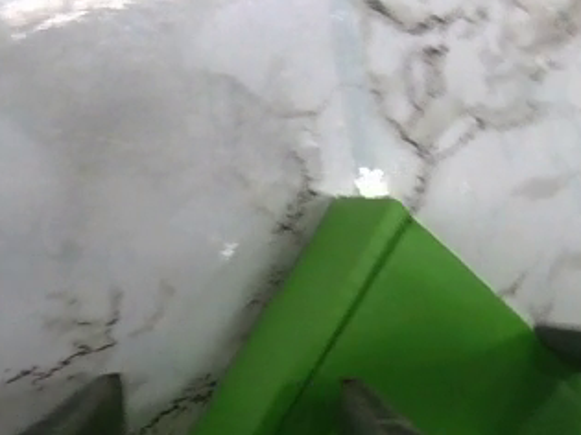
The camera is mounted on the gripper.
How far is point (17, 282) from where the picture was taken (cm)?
Approx. 13.9 centimetres.
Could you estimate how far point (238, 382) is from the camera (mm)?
Approx. 159 millimetres.
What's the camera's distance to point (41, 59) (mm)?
Approx. 139 millimetres.
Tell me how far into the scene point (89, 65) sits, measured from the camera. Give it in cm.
Approx. 14.3 centimetres.
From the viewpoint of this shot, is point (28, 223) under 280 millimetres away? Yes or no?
Yes.
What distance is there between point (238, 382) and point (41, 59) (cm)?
Approx. 7.8 centimetres.
